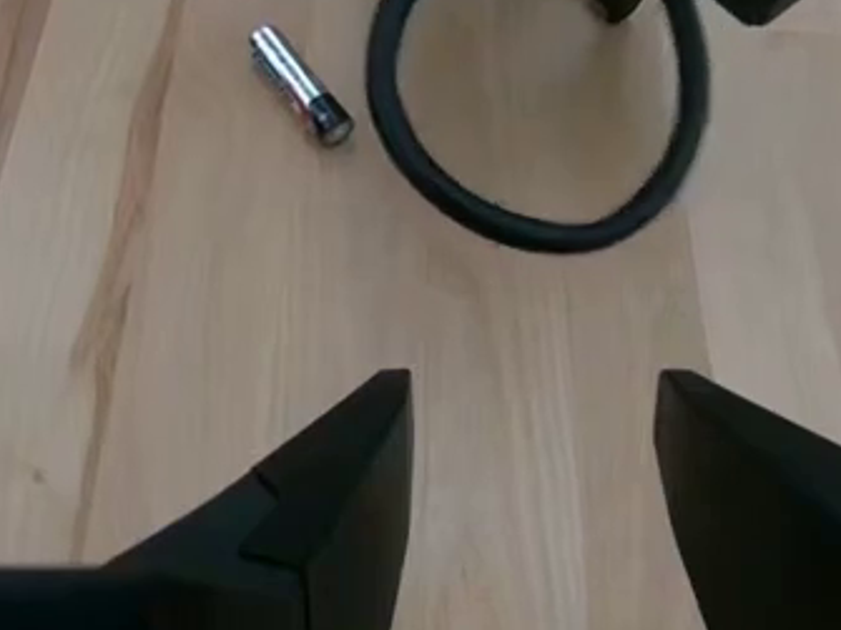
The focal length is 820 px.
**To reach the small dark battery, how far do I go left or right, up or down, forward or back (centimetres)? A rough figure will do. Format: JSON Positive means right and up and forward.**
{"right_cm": -8, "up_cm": 2, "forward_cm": 20}

